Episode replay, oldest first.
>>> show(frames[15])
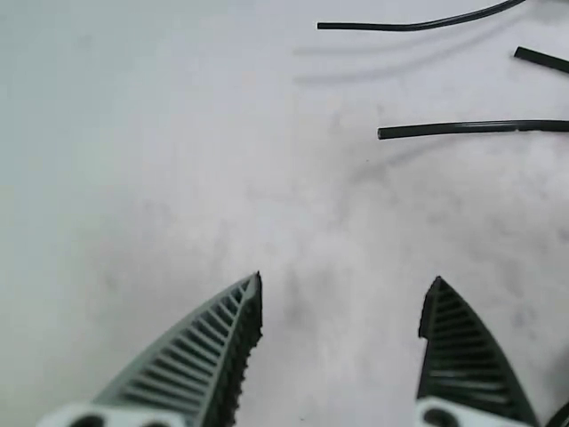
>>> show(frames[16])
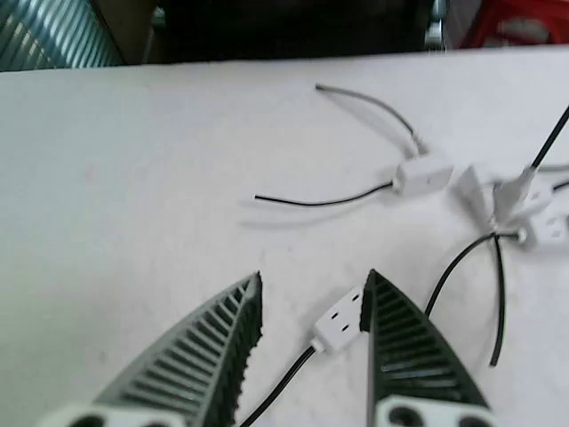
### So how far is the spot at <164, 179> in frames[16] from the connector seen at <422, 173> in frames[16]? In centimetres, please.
Roughly 21.4 cm.

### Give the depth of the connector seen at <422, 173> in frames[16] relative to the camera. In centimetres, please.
I'd estimate 32.5 cm.

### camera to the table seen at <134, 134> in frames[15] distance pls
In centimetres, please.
I'd estimate 20.5 cm.

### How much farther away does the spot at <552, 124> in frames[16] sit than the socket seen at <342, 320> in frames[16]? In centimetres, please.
My estimate is 8.3 cm.

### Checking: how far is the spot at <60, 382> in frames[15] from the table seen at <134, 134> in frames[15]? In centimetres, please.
About 11.7 cm.

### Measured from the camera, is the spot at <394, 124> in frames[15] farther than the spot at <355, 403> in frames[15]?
yes

